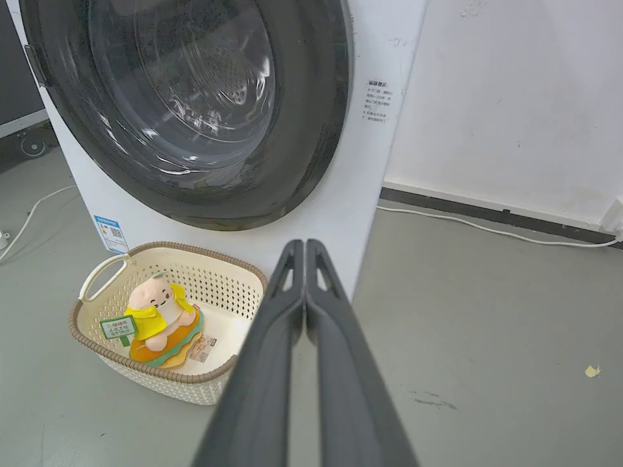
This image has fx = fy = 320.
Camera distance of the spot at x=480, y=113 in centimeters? 84.8
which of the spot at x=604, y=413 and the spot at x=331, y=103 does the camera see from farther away spot at x=604, y=413
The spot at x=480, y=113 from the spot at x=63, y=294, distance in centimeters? 112.0
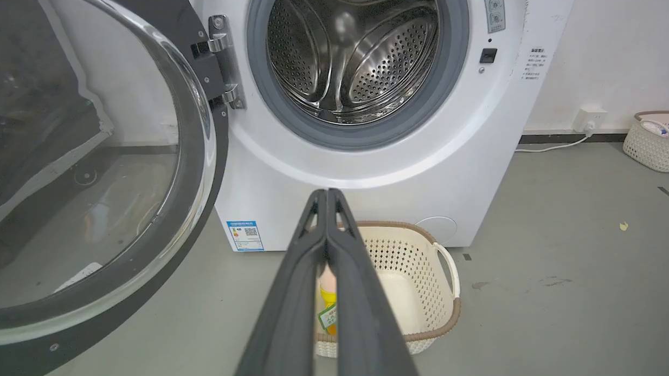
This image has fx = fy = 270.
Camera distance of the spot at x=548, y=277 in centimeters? 63.7
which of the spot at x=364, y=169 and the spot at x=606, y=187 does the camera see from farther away spot at x=606, y=187
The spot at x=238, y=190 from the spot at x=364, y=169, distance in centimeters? 26.5
